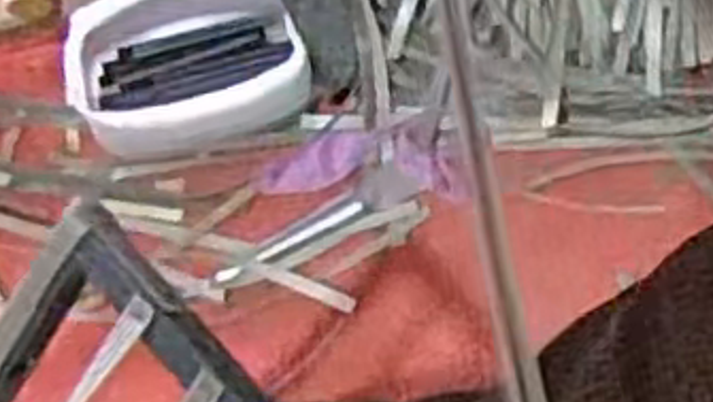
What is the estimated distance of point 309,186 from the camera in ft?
2.720

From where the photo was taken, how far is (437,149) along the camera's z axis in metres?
0.815

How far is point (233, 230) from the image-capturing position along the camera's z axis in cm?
83.0

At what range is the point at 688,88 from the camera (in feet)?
2.611

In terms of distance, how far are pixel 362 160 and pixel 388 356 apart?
126mm

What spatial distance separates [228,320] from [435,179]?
0.499 feet

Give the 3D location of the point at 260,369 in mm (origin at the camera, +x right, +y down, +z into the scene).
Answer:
(-56, 100, 787)

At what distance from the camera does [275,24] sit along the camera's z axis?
86.1 cm

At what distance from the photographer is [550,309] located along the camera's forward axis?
78.6 centimetres

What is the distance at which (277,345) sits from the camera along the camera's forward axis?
2.593 ft

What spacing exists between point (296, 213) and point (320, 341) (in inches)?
3.37

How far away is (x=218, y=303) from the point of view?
802 mm

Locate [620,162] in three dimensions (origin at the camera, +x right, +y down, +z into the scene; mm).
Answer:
(166, -24, 800)

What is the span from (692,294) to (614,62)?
17.01 inches

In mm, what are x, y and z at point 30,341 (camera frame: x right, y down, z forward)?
(-105, 46, 443)

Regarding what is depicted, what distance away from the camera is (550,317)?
78.4cm

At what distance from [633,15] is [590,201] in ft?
0.401

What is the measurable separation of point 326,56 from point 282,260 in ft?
0.428
